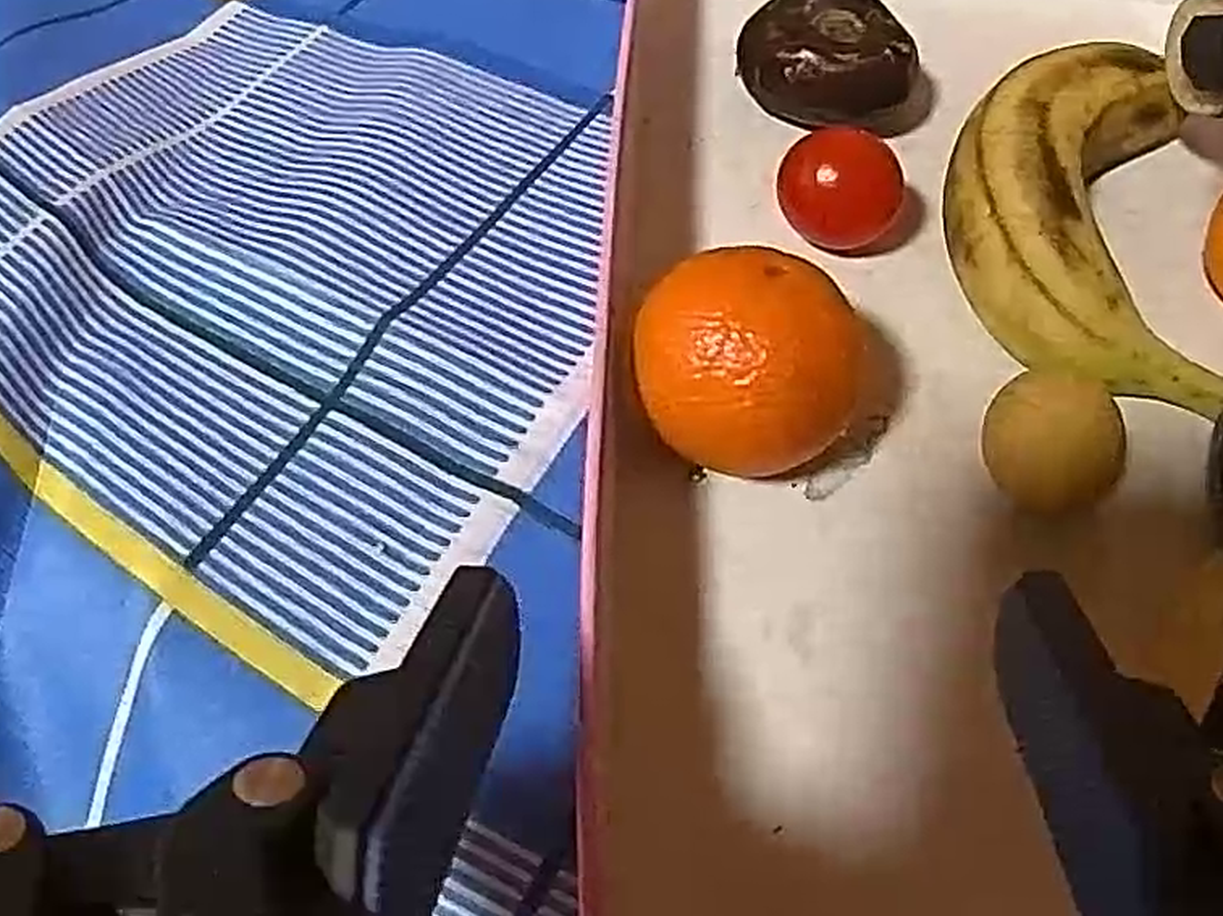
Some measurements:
**For the pink-rimmed white tray at (601, 491), the stationary target, which direction must the red tomato at (839, 188) be moved horizontally in the image?**
left

**In the picture, would the spotted banana be moved right or left to get to the red tomato at (839, 188)?**
left

**Quick check: is the red tomato at (839, 188) less than 10 millimeters wide?**
no

**Please state whether the pink-rimmed white tray at (601, 491) is down or up from the spotted banana in the image frame.**
down

